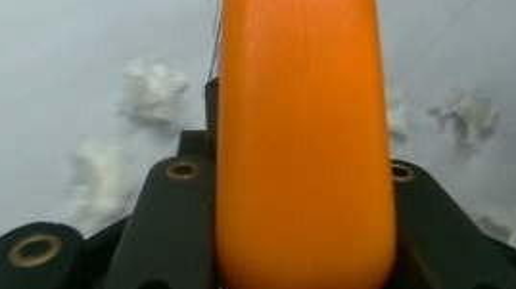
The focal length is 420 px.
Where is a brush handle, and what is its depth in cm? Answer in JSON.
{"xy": [304, 207], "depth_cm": 6.6}
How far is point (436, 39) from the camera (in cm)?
33.1
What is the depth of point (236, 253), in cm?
6.6
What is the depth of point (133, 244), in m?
0.064
